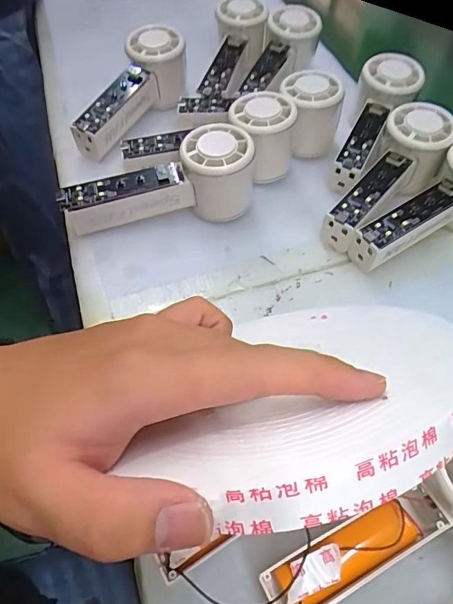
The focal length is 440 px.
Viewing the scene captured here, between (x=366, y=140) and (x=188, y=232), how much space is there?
185 millimetres

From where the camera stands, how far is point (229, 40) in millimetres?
474

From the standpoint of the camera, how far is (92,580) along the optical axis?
1.220 ft

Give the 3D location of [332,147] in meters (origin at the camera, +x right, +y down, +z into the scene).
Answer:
(0.103, -0.150, 0.428)

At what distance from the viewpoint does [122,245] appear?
0.360 metres

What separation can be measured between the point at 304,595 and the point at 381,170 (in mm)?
308

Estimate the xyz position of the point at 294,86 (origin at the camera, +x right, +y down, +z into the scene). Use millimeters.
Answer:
(64, -201, 410)

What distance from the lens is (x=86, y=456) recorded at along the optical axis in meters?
0.138

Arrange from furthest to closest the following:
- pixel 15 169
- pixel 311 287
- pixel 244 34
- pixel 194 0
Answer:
pixel 194 0 > pixel 15 169 > pixel 244 34 > pixel 311 287

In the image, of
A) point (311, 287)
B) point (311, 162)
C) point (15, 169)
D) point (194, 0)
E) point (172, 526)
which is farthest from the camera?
point (194, 0)

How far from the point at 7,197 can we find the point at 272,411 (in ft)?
2.088

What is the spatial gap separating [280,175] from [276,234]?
0.072m

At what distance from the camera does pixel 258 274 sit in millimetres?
349

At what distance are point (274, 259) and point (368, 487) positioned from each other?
25.2 centimetres

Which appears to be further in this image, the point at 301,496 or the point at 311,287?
the point at 311,287

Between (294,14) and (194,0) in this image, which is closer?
(294,14)

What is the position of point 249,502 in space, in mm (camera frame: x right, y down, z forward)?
(6, 55, 121)

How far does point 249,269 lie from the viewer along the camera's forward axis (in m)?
0.351

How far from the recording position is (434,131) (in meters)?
0.369

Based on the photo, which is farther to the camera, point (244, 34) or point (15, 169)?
point (15, 169)

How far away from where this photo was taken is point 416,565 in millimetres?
239

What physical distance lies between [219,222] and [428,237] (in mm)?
177

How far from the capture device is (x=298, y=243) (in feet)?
1.215
